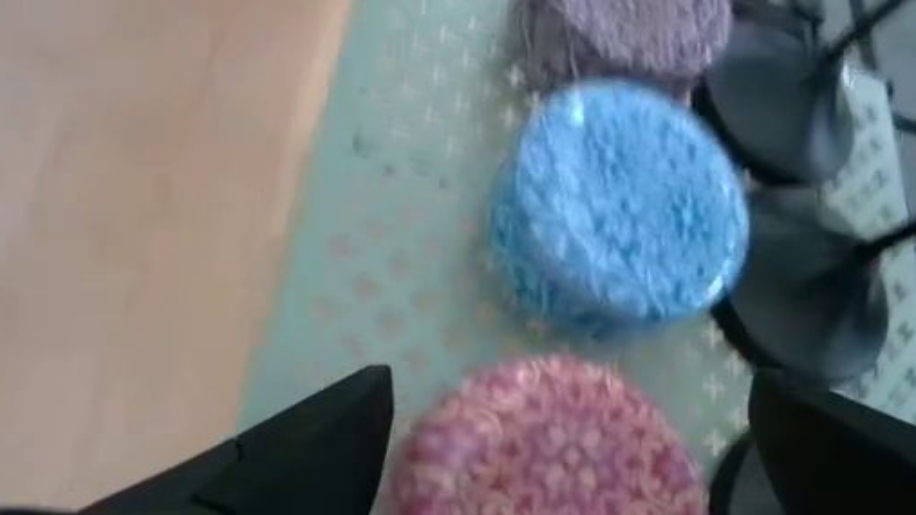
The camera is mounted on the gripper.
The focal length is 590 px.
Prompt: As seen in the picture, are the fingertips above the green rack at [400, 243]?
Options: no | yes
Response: no

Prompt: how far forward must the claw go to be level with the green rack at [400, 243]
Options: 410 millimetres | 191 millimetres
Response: 191 millimetres

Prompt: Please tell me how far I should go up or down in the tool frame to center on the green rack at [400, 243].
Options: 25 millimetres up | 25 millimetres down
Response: 25 millimetres down

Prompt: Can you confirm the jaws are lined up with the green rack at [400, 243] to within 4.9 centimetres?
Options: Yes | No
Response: No

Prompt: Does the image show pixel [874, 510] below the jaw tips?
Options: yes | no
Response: yes

